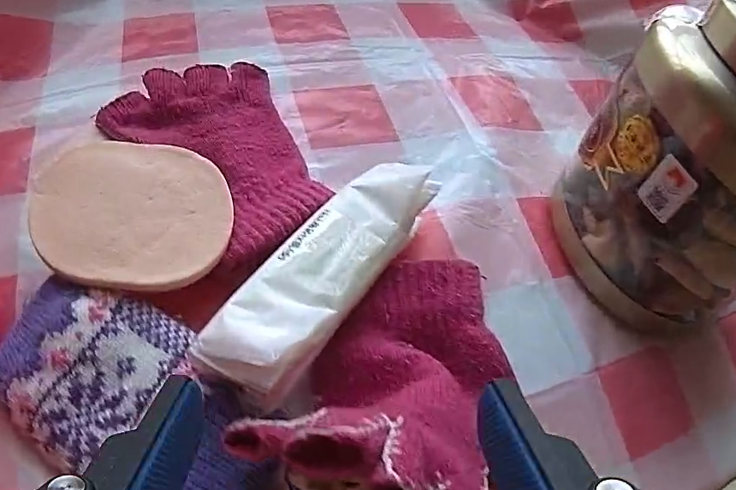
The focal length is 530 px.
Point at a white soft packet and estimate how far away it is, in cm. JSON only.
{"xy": [282, 316], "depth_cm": 19.4}
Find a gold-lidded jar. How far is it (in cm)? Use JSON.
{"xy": [715, 154], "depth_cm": 17.5}
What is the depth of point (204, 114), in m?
0.296
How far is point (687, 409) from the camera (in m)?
0.239
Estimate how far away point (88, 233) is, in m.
0.217
